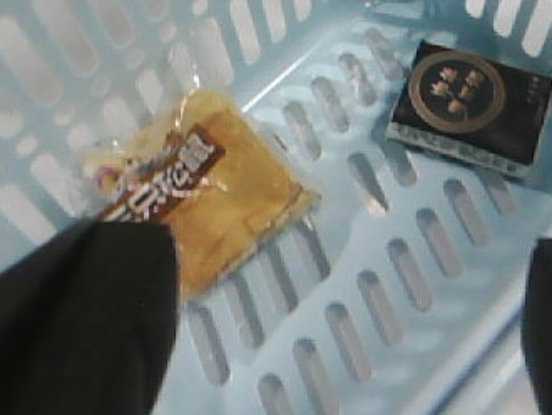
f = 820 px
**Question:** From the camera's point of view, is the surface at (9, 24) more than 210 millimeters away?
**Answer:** Yes

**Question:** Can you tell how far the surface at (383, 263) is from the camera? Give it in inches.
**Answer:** 16 inches

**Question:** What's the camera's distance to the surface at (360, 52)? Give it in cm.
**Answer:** 45 centimeters

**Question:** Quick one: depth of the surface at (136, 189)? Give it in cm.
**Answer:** 36 centimeters

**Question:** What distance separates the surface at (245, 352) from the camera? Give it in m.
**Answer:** 0.39 meters

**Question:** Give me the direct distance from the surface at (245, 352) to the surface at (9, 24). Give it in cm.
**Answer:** 18 centimeters

